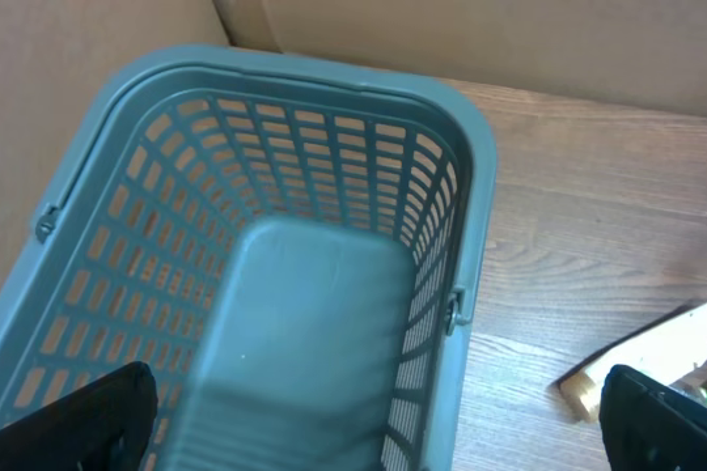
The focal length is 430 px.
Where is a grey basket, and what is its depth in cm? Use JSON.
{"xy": [249, 257], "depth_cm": 54.5}
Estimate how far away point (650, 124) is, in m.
0.611
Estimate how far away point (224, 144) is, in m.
0.406
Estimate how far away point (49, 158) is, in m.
0.447
